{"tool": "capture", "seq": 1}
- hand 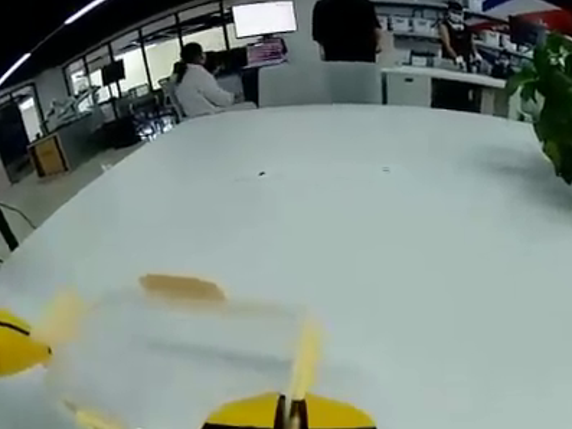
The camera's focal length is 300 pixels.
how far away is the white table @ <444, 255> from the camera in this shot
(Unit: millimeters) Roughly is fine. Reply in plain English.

The camera depth at the white table @ <444, 255> is 289 mm.

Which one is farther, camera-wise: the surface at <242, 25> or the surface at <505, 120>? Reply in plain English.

Of the surface at <242, 25> and the surface at <505, 120>, the more remote from the camera is the surface at <242, 25>.

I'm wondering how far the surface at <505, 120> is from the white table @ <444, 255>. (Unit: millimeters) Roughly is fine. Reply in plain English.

The straight-line distance between the white table @ <444, 255> and the surface at <505, 120> is 880 mm.

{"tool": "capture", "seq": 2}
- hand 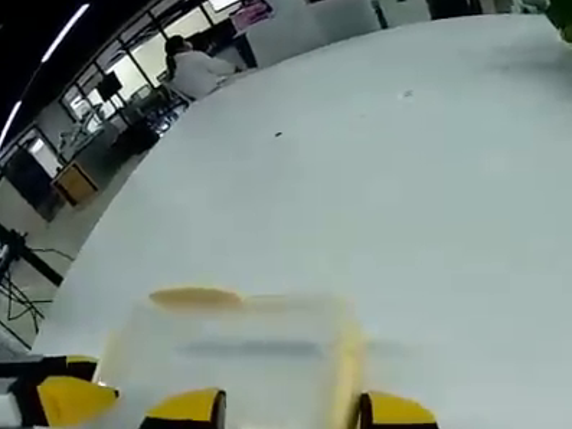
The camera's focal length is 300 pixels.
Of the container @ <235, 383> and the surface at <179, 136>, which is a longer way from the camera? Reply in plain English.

When the container @ <235, 383> and the surface at <179, 136> are compared by camera distance, the farther is the surface at <179, 136>.

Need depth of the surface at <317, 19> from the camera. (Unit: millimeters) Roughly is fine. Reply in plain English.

From the lens, the surface at <317, 19> is about 828 mm away.

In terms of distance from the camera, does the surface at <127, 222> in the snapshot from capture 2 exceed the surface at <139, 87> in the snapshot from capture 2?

Nope.

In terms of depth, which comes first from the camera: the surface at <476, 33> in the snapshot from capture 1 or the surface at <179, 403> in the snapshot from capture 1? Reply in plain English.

Between the surface at <179, 403> in the snapshot from capture 1 and the surface at <476, 33> in the snapshot from capture 1, the nearer to the camera turns out to be the surface at <179, 403> in the snapshot from capture 1.

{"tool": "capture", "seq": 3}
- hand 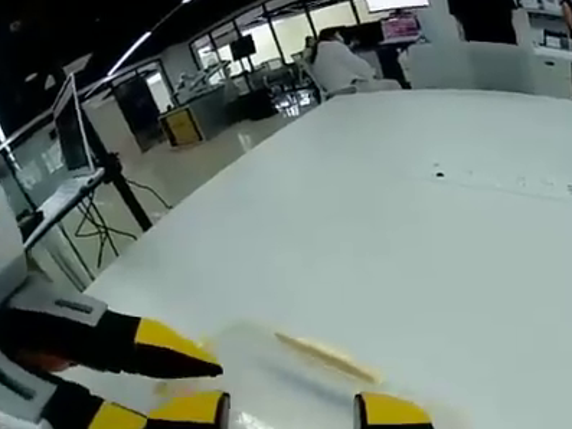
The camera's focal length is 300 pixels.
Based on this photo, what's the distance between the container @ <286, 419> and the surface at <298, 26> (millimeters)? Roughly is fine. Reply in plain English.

The straight-line distance between the container @ <286, 419> and the surface at <298, 26> is 5146 mm.

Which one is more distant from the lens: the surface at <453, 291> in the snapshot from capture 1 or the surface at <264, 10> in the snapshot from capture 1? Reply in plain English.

Of the surface at <453, 291> in the snapshot from capture 1 and the surface at <264, 10> in the snapshot from capture 1, the one farther from the camera is the surface at <264, 10> in the snapshot from capture 1.

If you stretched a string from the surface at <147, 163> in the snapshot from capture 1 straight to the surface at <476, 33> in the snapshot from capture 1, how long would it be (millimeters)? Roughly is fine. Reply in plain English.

The distance separating the surface at <147, 163> in the snapshot from capture 1 and the surface at <476, 33> in the snapshot from capture 1 is roughly 4314 mm.

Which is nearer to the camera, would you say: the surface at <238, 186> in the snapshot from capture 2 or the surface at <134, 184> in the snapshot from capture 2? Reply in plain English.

Of the surface at <238, 186> in the snapshot from capture 2 and the surface at <134, 184> in the snapshot from capture 2, the camera is closer to the surface at <238, 186> in the snapshot from capture 2.

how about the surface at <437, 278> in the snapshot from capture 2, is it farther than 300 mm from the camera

Nope.

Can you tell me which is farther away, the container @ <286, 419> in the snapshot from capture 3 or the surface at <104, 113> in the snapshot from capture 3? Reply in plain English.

Between the container @ <286, 419> in the snapshot from capture 3 and the surface at <104, 113> in the snapshot from capture 3, the one lying at greater depth is the surface at <104, 113> in the snapshot from capture 3.

